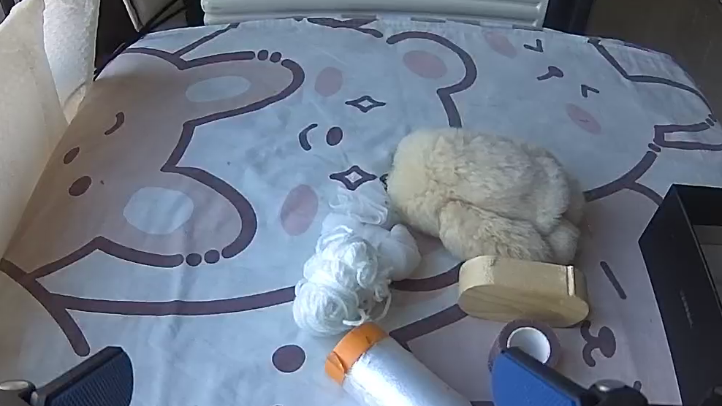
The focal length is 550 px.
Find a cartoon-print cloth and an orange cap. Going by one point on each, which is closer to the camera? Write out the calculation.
Cartoon-print cloth: pixel (204, 277), depth ≈ 39.9 cm
Orange cap: pixel (355, 351), depth ≈ 31.2 cm
Comparison: 31.2 < 39.9
Closer to the camera: orange cap
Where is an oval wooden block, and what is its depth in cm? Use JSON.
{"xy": [522, 292], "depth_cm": 33.2}
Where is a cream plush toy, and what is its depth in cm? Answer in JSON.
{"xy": [486, 204], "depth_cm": 35.6}
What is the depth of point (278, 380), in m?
0.345
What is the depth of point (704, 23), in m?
1.005
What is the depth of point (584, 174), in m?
0.446
